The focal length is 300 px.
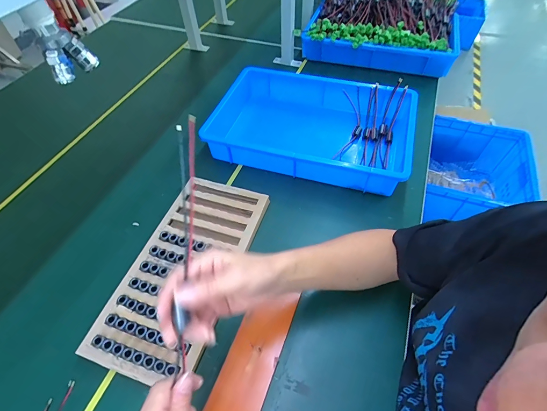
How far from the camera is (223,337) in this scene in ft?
1.51

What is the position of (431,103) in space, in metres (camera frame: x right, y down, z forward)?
(0.469, -0.304, 0.898)

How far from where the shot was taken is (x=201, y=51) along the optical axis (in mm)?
919

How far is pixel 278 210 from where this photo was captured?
2.004 ft

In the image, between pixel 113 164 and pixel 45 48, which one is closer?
pixel 45 48

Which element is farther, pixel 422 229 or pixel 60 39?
pixel 422 229

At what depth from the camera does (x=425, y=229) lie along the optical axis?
433mm

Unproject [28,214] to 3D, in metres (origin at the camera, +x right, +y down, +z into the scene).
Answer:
(-0.500, 0.018, 0.618)

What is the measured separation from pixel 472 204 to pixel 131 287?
1.00 m

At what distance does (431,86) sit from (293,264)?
2.583 feet

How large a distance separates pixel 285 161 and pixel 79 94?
782 millimetres

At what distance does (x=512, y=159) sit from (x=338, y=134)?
870 mm

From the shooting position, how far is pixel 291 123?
0.70 meters

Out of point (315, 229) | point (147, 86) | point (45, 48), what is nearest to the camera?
point (45, 48)

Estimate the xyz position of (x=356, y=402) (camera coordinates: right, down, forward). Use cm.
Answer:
(11.4, 27.0, 41.4)

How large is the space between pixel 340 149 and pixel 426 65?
388 millimetres

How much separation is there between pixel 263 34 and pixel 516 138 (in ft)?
3.38

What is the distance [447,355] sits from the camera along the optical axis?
295 millimetres

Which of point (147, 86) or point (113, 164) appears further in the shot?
point (147, 86)

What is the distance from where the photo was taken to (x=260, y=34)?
90.8cm

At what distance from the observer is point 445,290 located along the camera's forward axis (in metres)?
0.34

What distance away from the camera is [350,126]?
72.1cm

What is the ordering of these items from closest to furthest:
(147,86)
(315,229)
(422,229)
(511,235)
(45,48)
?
1. (511,235)
2. (45,48)
3. (422,229)
4. (315,229)
5. (147,86)
